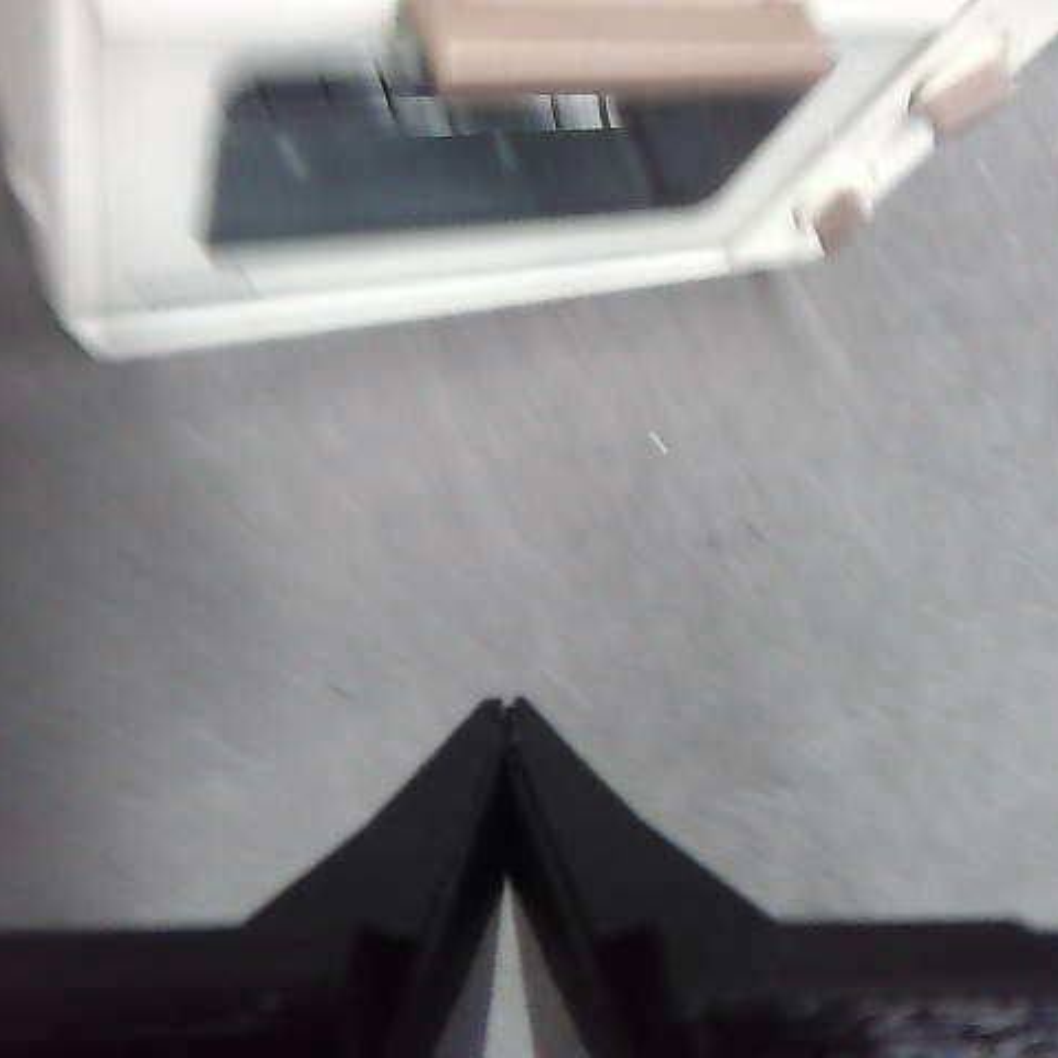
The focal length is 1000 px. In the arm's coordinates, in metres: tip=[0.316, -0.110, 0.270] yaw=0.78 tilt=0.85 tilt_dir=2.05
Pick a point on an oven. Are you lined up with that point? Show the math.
Oven: pixel (444, 263)
Where the gripper would land if lowered vertically: (268, 923)
Gap right in the picture ≈ 0.035 m
Gap up in the picture ≈ 0.234 m
Picture right, in the arm's axes = (cos(yaw), sin(yaw)) = (cos(0.78), sin(0.78)) = (0.711, 0.703)
Picture up, in the arm's axes = (-sin(yaw), cos(yaw)) = (-0.703, 0.711)
Move = gap right × picture right + gap up × picture up = 0.035 × (0.711, 0.703) + 0.234 × (-0.703, 0.711) = (-0.140, 0.191) m
Target = tip + move = (0.316, -0.110) + (-0.140, 0.191) = (0.176, 0.081) m
Distance to move = √((-0.140)² + 0.191²) = 0.237 m
Lined up (within 0.02 m)? 0.237 ≥ 0.02, so no
